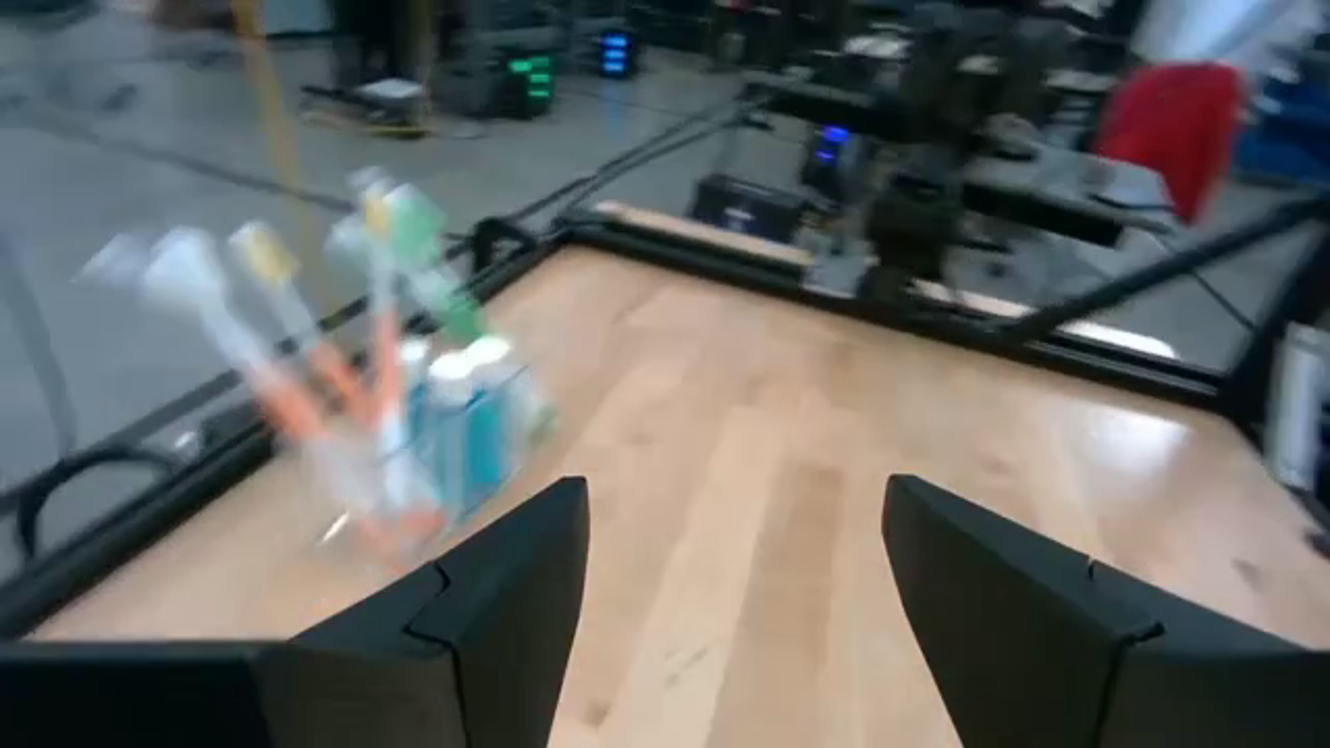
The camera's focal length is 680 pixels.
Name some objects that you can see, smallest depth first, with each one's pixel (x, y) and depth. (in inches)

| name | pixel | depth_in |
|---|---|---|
| toothbrush | [397, 464] | 13.5 |
| toothbrush | [416, 254] | 14.5 |
| red cloth | [1179, 123] | 111.3 |

